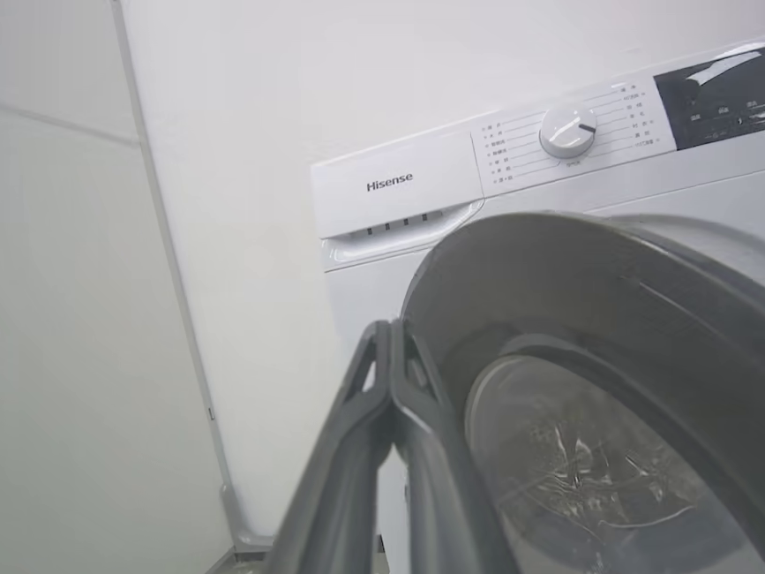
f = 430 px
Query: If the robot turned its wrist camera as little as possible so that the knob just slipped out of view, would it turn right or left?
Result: Left.
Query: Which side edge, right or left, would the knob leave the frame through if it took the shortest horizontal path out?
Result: Right.
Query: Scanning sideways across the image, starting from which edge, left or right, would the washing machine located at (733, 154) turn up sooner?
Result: Right.
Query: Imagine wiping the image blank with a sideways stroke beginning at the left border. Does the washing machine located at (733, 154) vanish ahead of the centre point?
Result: No.
